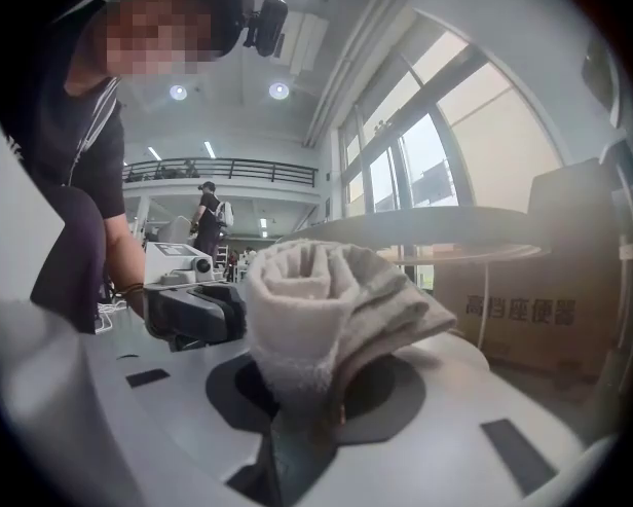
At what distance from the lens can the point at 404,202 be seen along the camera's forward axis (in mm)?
1969

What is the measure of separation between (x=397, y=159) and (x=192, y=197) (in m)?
5.309

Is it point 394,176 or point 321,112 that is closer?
point 394,176

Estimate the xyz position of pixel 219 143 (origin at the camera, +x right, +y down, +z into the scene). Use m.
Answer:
(-3.260, -3.694, 4.032)

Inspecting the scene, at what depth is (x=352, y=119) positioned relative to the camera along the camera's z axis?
10.980ft

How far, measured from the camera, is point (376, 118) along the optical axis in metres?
2.422

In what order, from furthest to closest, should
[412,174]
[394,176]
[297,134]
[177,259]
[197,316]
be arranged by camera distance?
[297,134] > [394,176] > [412,174] > [177,259] > [197,316]

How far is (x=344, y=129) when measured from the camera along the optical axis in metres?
3.797

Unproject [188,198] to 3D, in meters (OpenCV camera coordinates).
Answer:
(-3.911, -1.665, 3.789)

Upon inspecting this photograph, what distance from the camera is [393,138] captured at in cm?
205.6

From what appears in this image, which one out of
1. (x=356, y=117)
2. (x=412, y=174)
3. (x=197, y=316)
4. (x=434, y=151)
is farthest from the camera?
(x=356, y=117)

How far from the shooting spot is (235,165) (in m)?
4.187

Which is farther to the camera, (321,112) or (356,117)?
(321,112)

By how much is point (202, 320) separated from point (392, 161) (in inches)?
113.69

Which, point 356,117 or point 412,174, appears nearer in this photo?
point 412,174

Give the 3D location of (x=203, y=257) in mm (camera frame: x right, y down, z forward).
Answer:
(-144, 5, 173)

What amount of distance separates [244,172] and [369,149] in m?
3.758

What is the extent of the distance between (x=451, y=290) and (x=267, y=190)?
15.723 ft

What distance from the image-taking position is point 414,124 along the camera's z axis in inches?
64.55

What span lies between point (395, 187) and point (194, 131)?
6.062m

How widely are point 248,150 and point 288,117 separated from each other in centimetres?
172.8

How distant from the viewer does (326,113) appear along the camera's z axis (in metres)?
3.623

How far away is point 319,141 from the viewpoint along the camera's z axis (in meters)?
4.768
